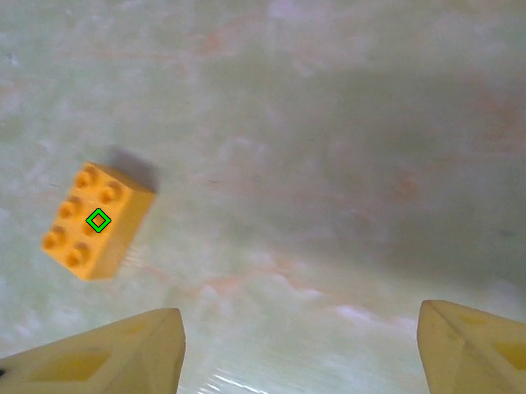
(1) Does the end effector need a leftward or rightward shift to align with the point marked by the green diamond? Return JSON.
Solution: {"estimate": "left"}
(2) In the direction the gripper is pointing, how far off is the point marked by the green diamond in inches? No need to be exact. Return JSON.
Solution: {"estimate_in": 3}
